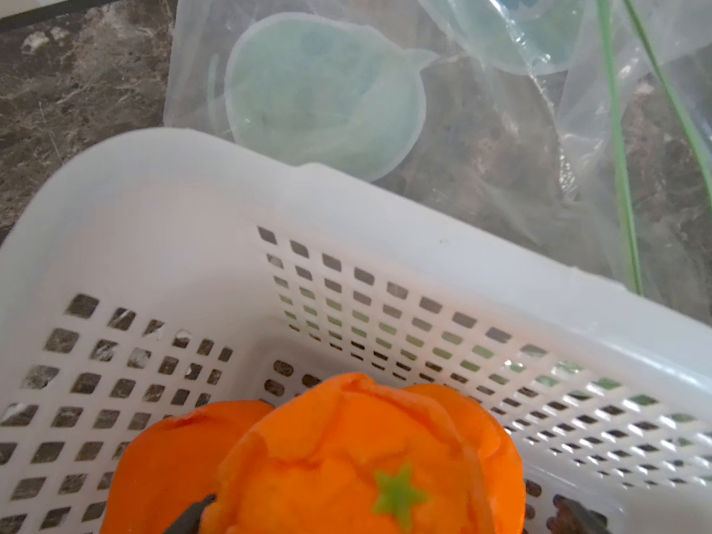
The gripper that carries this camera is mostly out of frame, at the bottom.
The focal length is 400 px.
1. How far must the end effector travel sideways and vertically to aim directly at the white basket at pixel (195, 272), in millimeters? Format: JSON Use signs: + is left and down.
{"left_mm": 61, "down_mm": -36}
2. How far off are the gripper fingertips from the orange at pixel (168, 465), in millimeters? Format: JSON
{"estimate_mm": 75}
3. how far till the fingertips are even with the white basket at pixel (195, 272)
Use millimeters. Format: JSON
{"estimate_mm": 56}
